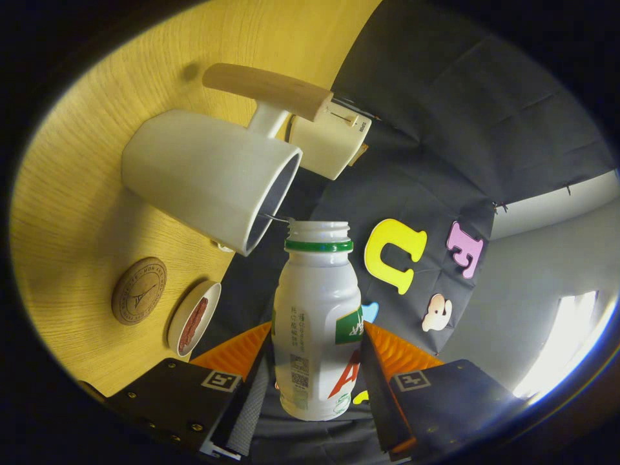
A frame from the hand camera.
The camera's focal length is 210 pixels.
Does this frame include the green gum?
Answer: no
What depth does the camera see the white bottle at, in inches? Just the number.
Answer: 3.8
From the camera's point of view, is the spot at pixel column 212, row 163 more than 2 inches away?
Answer: yes
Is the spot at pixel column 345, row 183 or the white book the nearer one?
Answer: not in this picture
